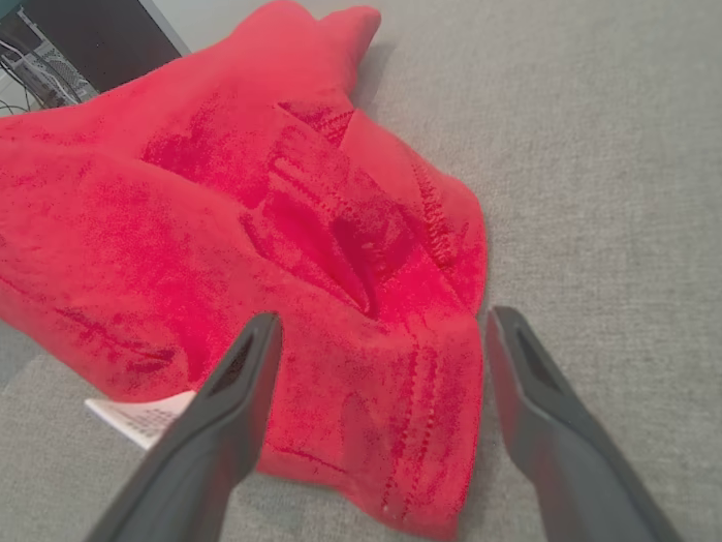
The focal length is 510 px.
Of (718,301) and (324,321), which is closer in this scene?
(718,301)

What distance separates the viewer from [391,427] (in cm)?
12.7

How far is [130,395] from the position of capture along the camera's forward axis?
0.517 feet

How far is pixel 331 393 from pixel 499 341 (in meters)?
0.055

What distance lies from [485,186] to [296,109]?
73mm

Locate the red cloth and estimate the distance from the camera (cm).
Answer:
[254,208], 17.0 cm

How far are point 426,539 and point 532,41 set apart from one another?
19.5 centimetres

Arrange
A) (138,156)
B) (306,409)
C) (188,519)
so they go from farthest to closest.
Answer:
(138,156) → (306,409) → (188,519)

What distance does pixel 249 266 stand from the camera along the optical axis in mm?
150

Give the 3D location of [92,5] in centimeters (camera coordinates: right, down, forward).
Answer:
(-82.1, -81.0, 158.9)

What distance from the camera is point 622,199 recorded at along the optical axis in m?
0.143

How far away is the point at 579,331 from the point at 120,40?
74.33 inches

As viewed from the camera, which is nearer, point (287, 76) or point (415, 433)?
point (415, 433)

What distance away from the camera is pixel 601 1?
8.27 inches

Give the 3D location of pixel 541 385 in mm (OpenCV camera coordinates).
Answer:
(30, 19, 84)

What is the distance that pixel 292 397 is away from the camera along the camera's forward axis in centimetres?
13.7

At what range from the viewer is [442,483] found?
0.118m

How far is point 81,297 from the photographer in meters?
0.163
